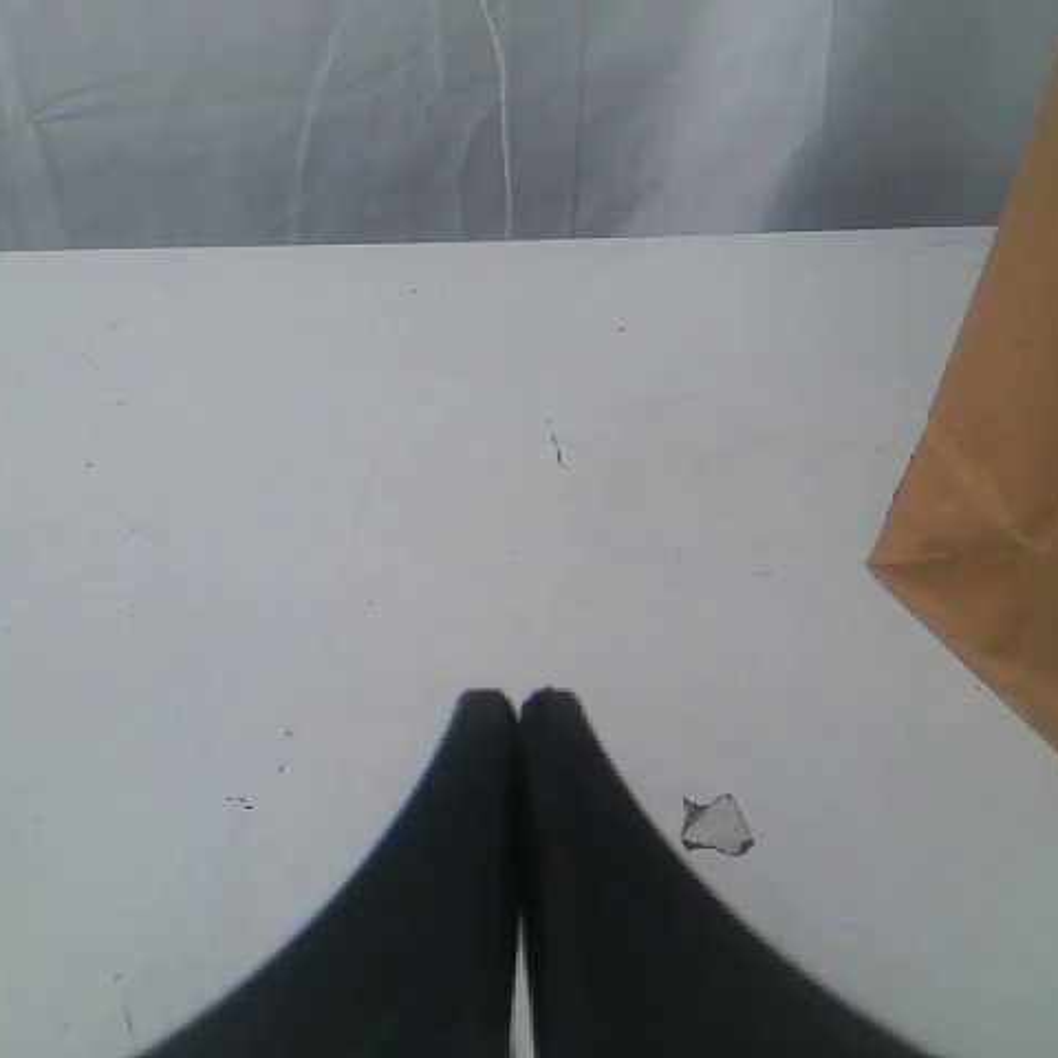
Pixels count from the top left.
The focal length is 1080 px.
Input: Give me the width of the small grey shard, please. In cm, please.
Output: 1.9
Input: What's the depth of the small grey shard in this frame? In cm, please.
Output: 31.9
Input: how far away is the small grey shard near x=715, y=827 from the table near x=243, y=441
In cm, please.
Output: 28.3
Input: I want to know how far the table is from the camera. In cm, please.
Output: 50.0
